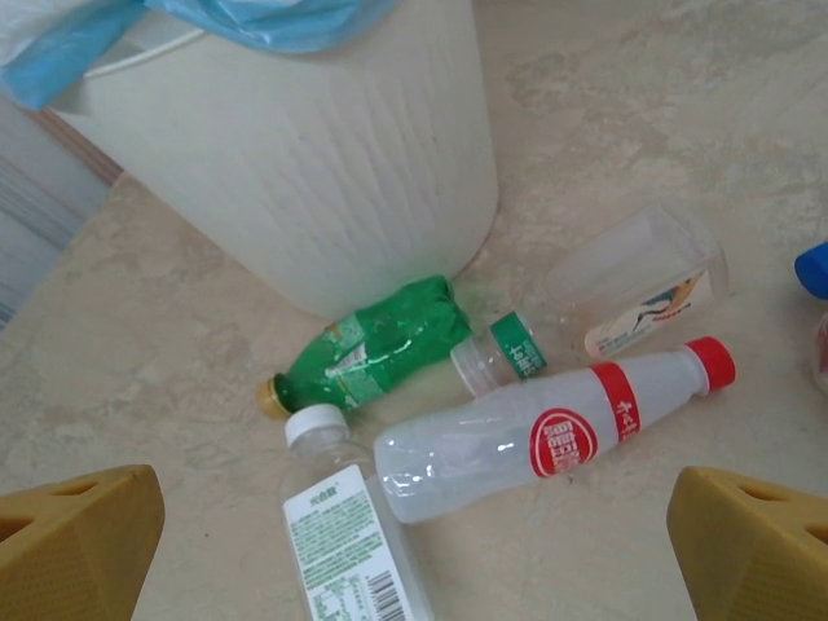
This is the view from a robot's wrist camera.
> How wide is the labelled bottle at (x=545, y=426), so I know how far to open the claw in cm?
5.0 cm
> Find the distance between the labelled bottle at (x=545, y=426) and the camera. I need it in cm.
26.7 cm
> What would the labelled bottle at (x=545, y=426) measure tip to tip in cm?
20.4 cm
